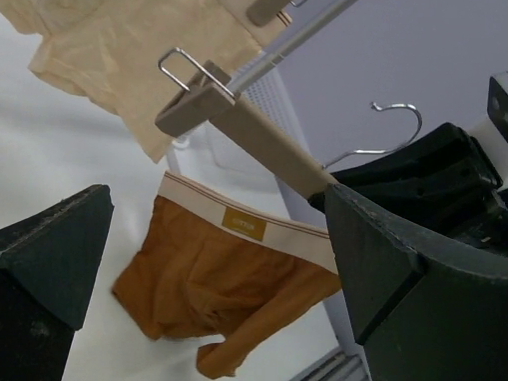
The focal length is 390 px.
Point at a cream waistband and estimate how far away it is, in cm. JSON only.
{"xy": [305, 242], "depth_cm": 38.0}
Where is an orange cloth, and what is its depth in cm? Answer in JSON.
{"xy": [200, 280], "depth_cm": 45.3}
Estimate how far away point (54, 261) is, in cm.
10.4
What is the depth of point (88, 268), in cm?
12.8
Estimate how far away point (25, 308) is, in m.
0.09
